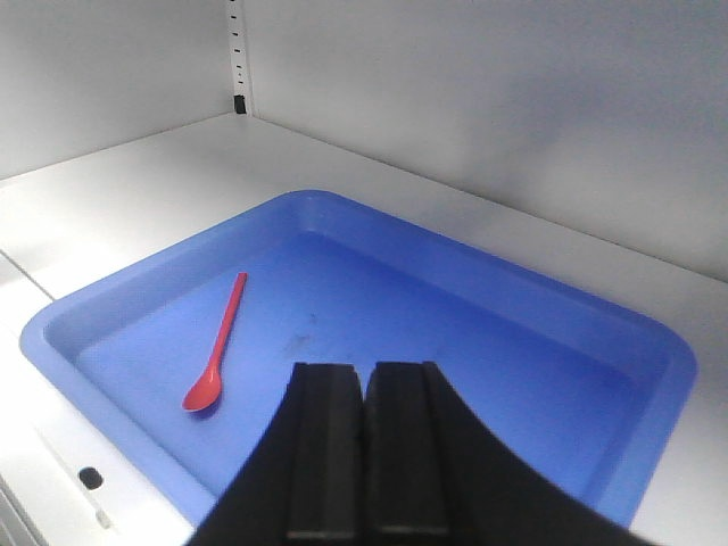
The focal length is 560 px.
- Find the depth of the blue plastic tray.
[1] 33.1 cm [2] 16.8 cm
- [1]
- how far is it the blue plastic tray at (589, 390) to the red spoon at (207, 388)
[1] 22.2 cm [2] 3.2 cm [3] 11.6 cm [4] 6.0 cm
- [1]
